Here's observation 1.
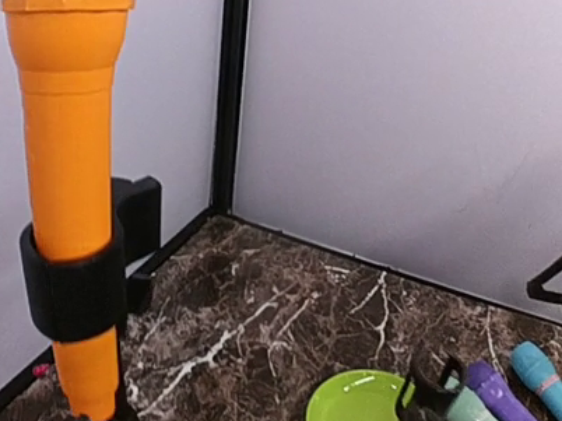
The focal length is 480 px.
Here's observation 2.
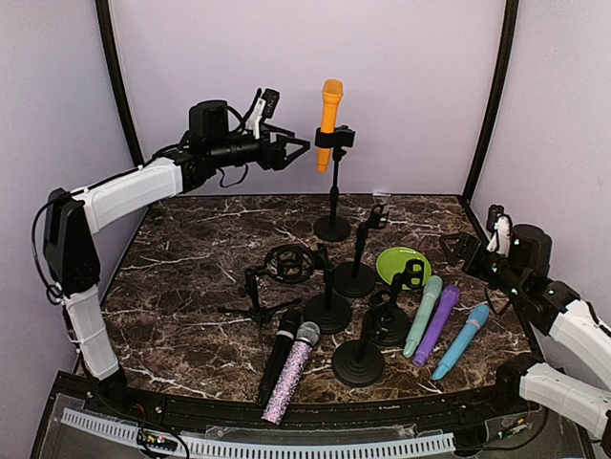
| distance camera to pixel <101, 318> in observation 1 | 0.187 m |
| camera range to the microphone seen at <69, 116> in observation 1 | 0.152 m |
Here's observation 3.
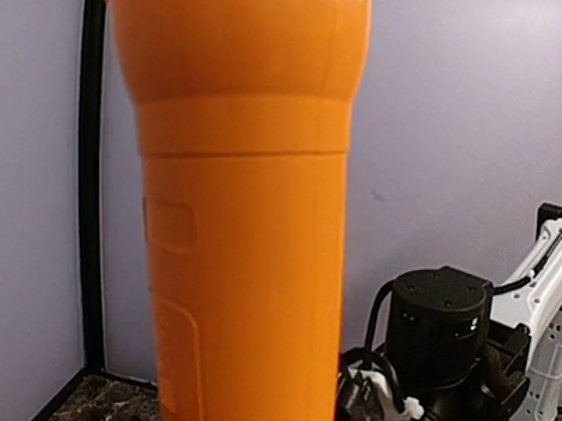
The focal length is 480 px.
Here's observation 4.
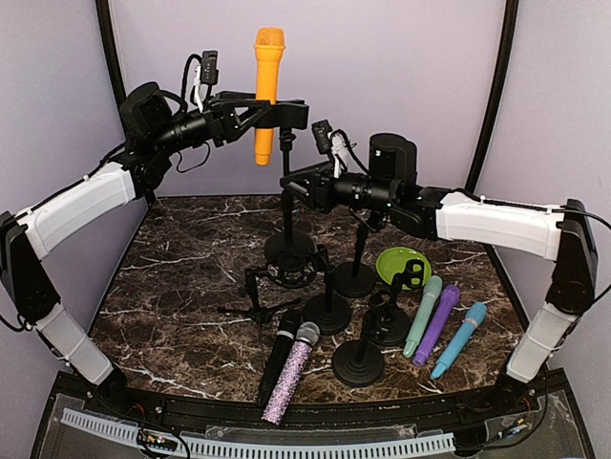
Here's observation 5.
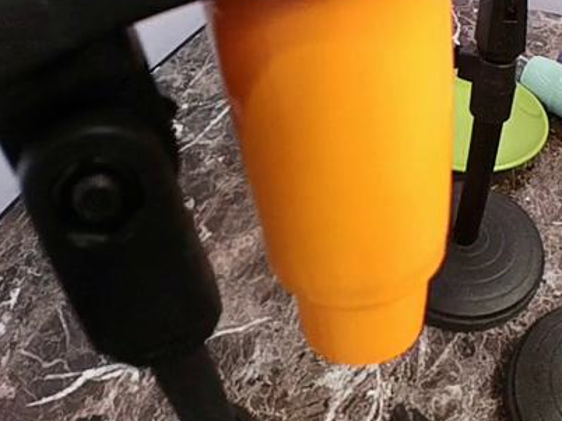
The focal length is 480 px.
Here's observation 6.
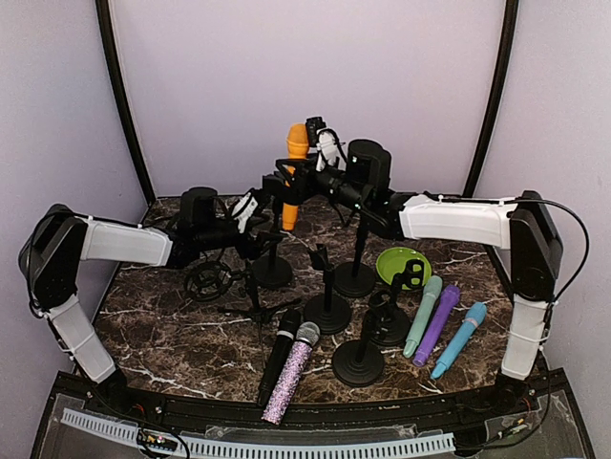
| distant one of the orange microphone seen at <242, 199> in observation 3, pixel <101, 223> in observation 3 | pixel <101, 223> in observation 3 |
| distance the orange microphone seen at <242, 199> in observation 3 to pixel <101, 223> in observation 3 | 0.850 m |
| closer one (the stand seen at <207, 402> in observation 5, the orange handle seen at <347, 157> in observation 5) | the orange handle |
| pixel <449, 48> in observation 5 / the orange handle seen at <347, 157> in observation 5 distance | 0.020 m |
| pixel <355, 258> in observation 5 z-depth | 0.069 m |
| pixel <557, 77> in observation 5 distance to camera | 0.367 m |
